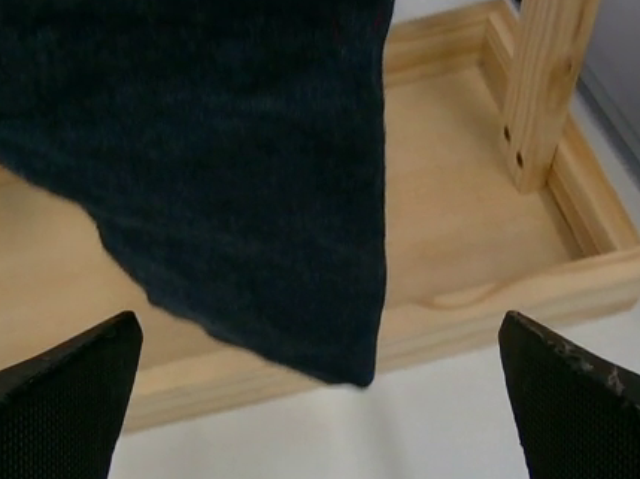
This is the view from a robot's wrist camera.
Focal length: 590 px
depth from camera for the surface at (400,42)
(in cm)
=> 42.9 centimeters
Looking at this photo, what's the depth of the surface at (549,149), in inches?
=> 13.9 inches
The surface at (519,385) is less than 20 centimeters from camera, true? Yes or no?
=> yes
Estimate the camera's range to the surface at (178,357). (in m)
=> 0.365 meters
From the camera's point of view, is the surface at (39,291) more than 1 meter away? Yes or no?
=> no
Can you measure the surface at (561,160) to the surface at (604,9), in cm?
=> 18.3 centimeters
